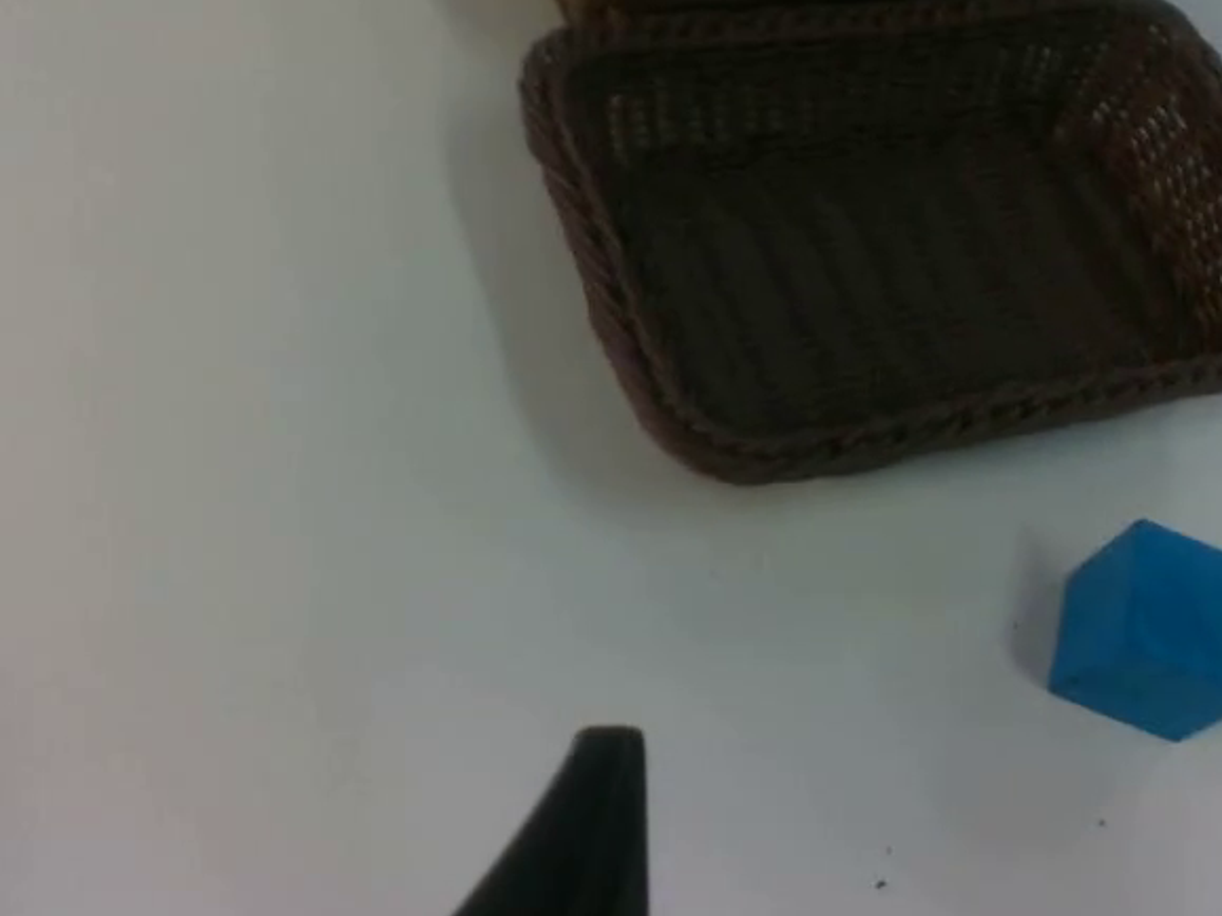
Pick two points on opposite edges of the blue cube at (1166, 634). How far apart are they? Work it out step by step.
Real size ≈ 6.5 cm
Opposite edges: (1131, 723), (1202, 545)
Apparent size = √((1202 - 1131)² + (723 - 545)²) = 192 px
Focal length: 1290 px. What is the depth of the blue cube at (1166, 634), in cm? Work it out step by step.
Depth = focal length · real size / apparent size = 1290 · 6.5 / 192 = 43.7 cm
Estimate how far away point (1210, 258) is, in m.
0.53
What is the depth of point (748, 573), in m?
0.45
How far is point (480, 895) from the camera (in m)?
0.09
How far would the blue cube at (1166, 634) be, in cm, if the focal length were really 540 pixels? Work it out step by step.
Depth = focal length · real size / apparent size = 540 · 6.5 / 192 = 18.3 cm
